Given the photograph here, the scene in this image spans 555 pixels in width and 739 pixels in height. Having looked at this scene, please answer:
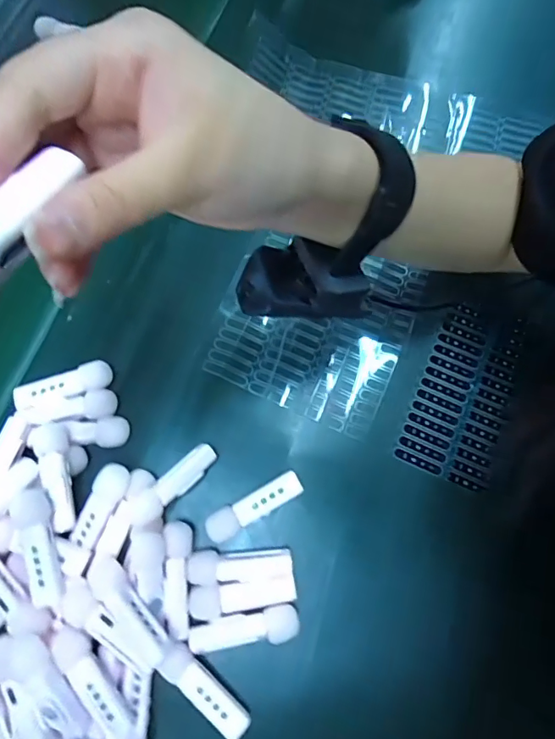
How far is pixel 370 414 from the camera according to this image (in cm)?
33.5

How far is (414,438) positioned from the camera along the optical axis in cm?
33.8

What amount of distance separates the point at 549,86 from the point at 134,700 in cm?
84.2

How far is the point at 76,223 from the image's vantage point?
12.5 cm

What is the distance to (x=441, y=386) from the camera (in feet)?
1.140

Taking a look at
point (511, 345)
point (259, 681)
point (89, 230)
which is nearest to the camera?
point (89, 230)

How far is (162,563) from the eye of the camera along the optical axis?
0.292 m

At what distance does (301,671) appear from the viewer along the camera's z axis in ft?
1.022

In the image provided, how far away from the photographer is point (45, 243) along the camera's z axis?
119 millimetres

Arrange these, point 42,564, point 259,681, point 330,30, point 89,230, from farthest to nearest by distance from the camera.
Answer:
point 330,30
point 259,681
point 42,564
point 89,230

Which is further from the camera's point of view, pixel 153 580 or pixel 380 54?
pixel 380 54

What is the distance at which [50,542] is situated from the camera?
27.8 centimetres

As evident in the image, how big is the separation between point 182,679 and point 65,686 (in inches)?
2.45

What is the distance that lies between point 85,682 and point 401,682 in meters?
0.181

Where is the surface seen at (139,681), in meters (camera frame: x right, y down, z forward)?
(-0.079, 0.178, 0.287)

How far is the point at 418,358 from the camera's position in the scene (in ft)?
1.150

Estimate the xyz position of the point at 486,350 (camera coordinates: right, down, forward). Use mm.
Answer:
(150, -14, 353)

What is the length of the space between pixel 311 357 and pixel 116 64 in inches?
9.50

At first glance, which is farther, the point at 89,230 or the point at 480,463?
the point at 480,463

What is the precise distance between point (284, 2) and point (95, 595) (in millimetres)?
553

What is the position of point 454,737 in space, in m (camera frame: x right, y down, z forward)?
(0.098, 0.202, 0.283)

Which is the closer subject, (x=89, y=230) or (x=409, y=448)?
(x=89, y=230)

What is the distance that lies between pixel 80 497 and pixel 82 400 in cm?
6.2
